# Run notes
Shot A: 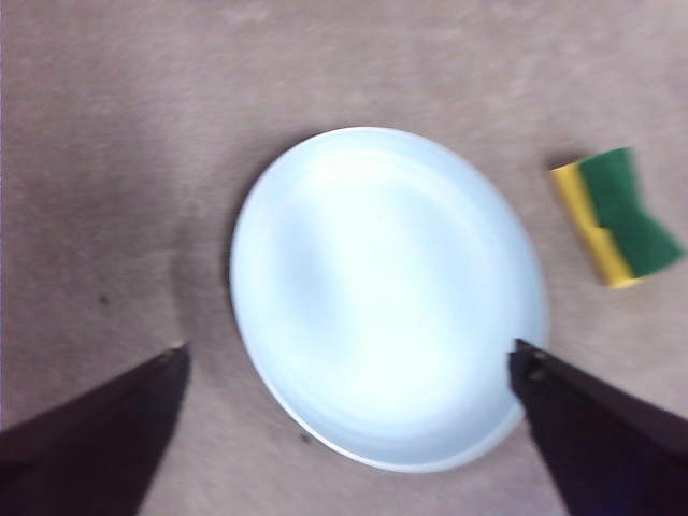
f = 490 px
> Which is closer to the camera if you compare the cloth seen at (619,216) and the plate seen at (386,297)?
the plate
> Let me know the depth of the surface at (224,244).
0.279 m
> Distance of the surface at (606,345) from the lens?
0.368 m
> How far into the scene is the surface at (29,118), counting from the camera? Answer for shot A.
0.260 m
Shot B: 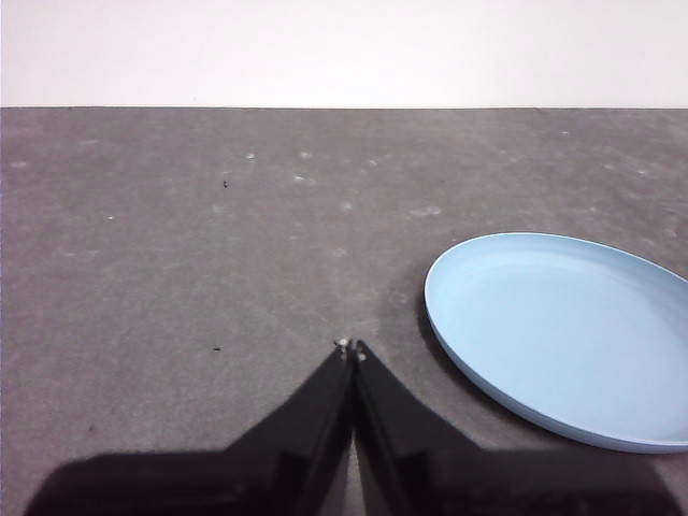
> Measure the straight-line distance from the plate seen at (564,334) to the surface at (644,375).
0.050 m
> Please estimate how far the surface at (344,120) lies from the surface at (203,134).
0.204 m
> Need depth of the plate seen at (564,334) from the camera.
0.327 m
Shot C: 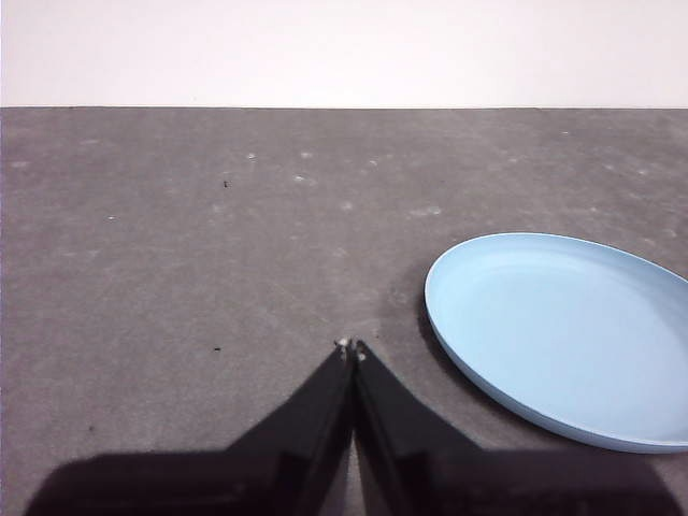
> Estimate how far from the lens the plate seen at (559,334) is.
0.326 m
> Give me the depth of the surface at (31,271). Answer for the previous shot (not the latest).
0.350 m
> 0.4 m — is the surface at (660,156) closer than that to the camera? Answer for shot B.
no
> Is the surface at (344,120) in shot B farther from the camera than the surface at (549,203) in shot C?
yes
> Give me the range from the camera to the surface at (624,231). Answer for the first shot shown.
0.365 m
